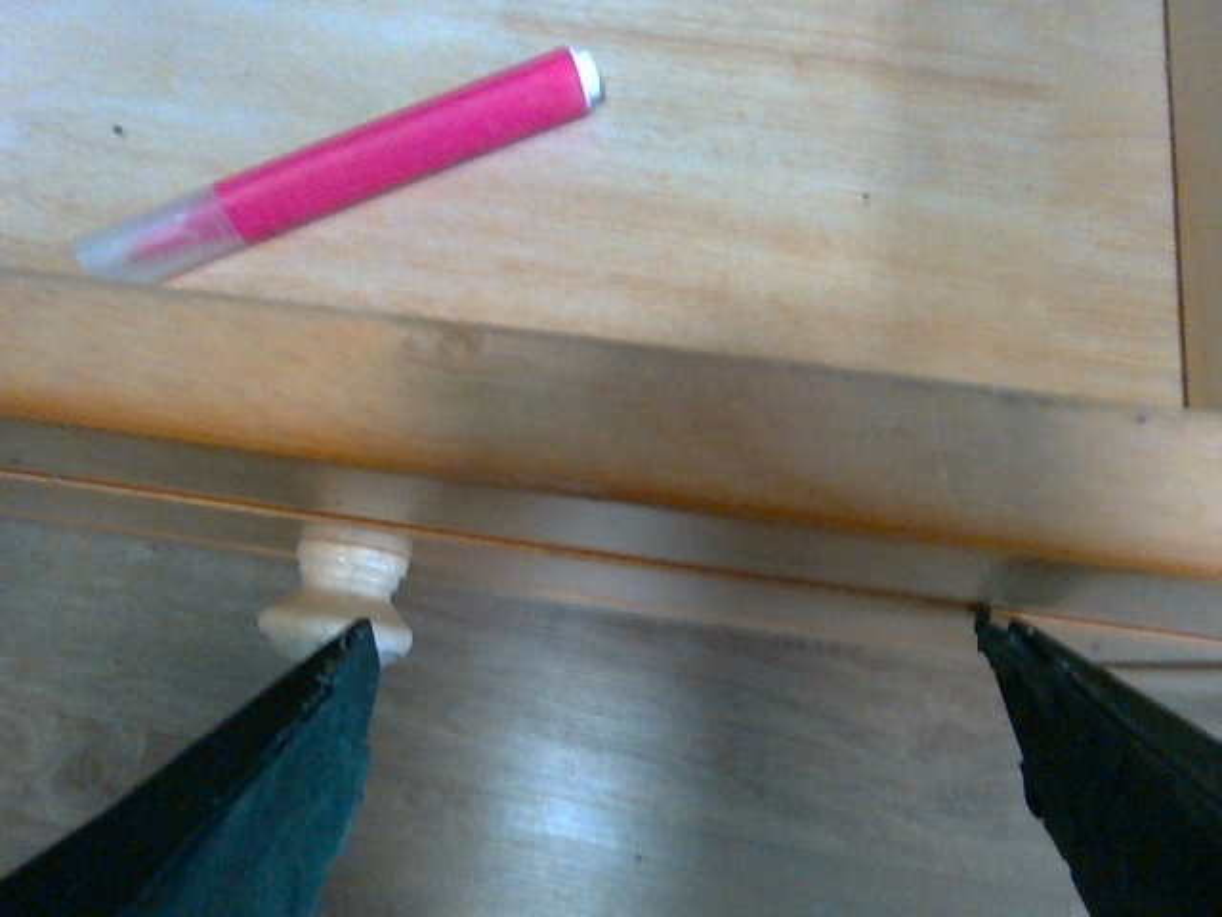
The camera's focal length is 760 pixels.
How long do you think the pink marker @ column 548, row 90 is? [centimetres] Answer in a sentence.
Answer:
I make the pink marker @ column 548, row 90 about 13.0 cm.
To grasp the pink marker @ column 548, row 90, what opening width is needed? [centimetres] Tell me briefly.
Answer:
The pink marker @ column 548, row 90: about 1.6 cm.
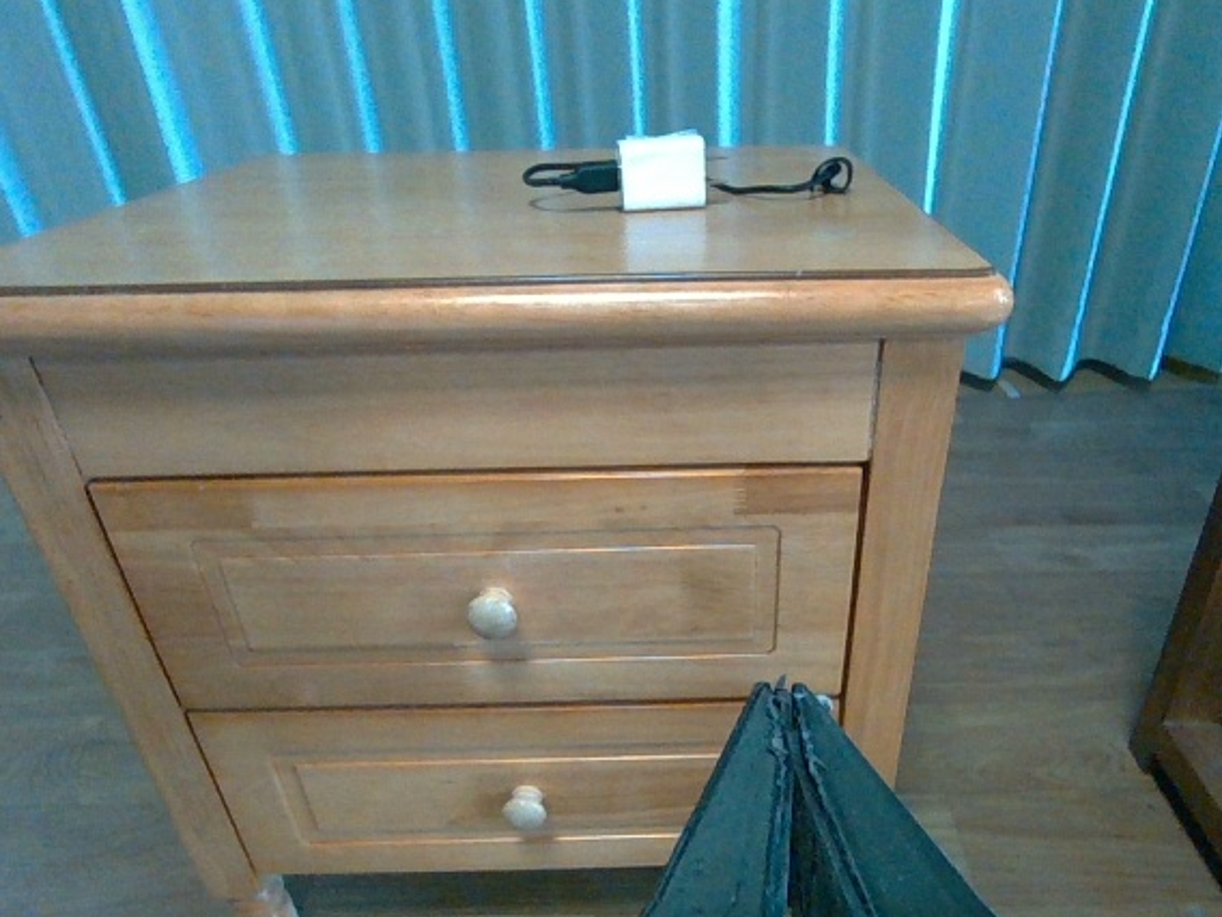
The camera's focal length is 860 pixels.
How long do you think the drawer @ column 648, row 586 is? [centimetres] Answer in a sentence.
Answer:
I make the drawer @ column 648, row 586 about 36.8 cm.
